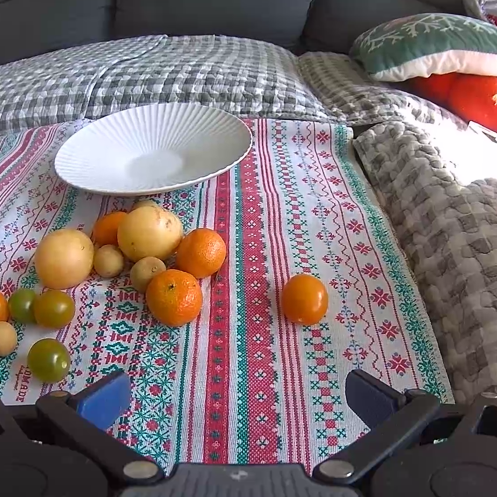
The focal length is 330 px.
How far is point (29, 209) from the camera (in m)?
0.30
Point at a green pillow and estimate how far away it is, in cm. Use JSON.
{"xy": [420, 45], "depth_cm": 36.0}
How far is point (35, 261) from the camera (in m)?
0.23
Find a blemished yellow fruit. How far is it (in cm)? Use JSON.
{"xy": [150, 230], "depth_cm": 23.3}
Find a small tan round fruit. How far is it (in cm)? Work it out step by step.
Position in the image: (147, 267)
Edges: (133, 285), (157, 258)
Apparent span = √((157 - 133)² + (285 - 258)²) = 36 px
Actual span ≈ 2.6 cm
Depth = focal length · actual span / apparent span = 330 · 2.6 / 36 = 23.8 cm
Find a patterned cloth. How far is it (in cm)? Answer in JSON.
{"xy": [244, 386], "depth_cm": 19.9}
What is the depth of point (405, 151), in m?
0.33
